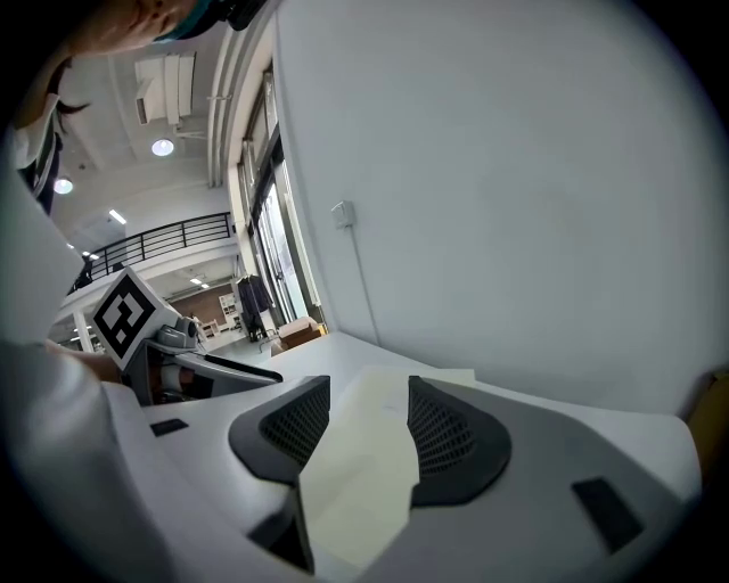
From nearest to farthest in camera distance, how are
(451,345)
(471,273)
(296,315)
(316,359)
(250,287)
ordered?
(471,273), (451,345), (316,359), (296,315), (250,287)

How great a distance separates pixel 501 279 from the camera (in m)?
0.311

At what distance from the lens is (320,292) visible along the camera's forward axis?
2.914 feet

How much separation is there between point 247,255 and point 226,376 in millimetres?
4335

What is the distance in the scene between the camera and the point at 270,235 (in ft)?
7.713

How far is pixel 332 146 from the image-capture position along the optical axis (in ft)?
1.820

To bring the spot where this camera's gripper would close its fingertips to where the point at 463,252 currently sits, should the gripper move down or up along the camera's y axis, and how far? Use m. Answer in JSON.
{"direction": "up", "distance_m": 0.145}

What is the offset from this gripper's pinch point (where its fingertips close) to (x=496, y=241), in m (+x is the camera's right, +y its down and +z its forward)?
(0.287, -0.158, 0.194)

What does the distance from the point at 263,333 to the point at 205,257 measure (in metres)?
2.706

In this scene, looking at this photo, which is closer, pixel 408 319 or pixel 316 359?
pixel 408 319

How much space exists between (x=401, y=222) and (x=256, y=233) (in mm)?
3372

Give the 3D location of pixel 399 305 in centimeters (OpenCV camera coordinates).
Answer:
(11.9, 4.7, 55.5)

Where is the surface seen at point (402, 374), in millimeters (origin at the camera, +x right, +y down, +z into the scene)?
(83, 174, 335)

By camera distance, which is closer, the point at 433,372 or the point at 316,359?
the point at 433,372

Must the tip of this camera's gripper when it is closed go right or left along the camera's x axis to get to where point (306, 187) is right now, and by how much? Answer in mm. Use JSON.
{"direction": "left", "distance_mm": 272}

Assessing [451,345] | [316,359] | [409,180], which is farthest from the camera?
[316,359]

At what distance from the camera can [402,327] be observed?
1.871ft

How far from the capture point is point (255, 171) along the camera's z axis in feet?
8.665

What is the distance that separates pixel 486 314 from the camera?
353mm

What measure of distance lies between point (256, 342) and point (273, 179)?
3.415m

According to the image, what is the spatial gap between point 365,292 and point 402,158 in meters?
0.464

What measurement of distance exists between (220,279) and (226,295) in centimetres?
88.9

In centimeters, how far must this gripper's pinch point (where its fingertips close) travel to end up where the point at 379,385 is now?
25.5

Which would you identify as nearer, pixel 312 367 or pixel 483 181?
pixel 483 181

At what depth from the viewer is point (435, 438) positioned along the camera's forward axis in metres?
0.066

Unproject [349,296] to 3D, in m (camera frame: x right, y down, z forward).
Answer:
(-0.061, 0.023, 0.750)

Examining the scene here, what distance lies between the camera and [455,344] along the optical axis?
0.437 m
